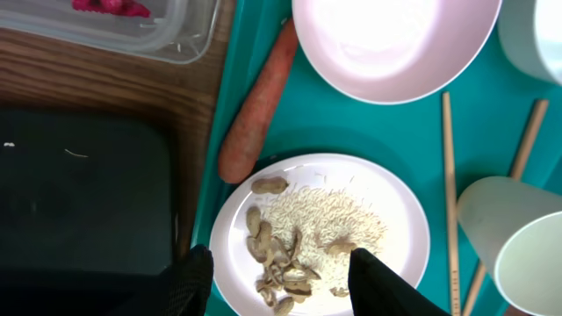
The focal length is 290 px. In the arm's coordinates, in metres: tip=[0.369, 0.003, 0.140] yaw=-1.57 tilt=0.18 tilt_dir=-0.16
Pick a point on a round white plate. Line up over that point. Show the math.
Round white plate: at (330, 171)
Where the gripper would land: (275, 151)
Error right in the picture ≈ 0.044 m
Error up in the picture ≈ -0.013 m
Picture right, in the arm's axes = (cos(yaw), sin(yaw)) = (cos(-1.57), sin(-1.57)) = (0.001, -1.000)
Picture up, in the arm's axes = (-sin(yaw), cos(yaw)) = (1.000, 0.001)
Move = error right * picture right + error up * picture up = 0.044 * (0.001, -1.000) + (-0.013) * (1.000, 0.001) = (-0.013, -0.044) m
New position = tip + move = (0.369, 0.003) + (-0.013, -0.044) = (0.356, -0.041) m
Length of the move = sqrt((-0.013)^2 + (-0.044)^2) = 0.046 m
Already lined up (within 0.02 m)? 0.046 >= 0.02, so no
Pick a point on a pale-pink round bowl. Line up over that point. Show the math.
Pale-pink round bowl: at (389, 48)
Where the gripper would land: (275, 151)
Error right in the picture ≈ 0.082 m
Error up in the picture ≈ 0.079 m
Picture right, in the arm's axes = (cos(yaw), sin(yaw)) = (cos(-1.57), sin(-1.57)) = (0.001, -1.000)
Picture up, in the arm's axes = (-sin(yaw), cos(yaw)) = (1.000, 0.001)
Move = error right * picture right + error up * picture up = 0.082 * (0.001, -1.000) + 0.079 * (1.000, 0.001) = (0.079, -0.082) m
New position = tip + move = (0.369, 0.003) + (0.079, -0.082) = (0.448, -0.079) m
Length of the move = sqrt(0.079^2 + (-0.082)^2) = 0.114 m
Already lined up (within 0.02 m)? 0.114 >= 0.02, so no
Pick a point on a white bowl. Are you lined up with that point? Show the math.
White bowl: at (529, 22)
Where the gripper would land: (275, 151)
Error right in the picture ≈ 0.149 m
Error up in the picture ≈ 0.092 m
Picture right, in the arm's axes = (cos(yaw), sin(yaw)) = (cos(-1.57), sin(-1.57)) = (0.001, -1.000)
Picture up, in the arm's axes = (-sin(yaw), cos(yaw)) = (1.000, 0.001)
Move = error right * picture right + error up * picture up = 0.149 * (0.001, -1.000) + 0.092 * (1.000, 0.001) = (0.092, -0.149) m
New position = tip + move = (0.369, 0.003) + (0.092, -0.149) = (0.461, -0.146) m
Length of the move = sqrt(0.092^2 + (-0.149)^2) = 0.175 m
Lined up (within 0.02 m)? 0.175 >= 0.02, so no
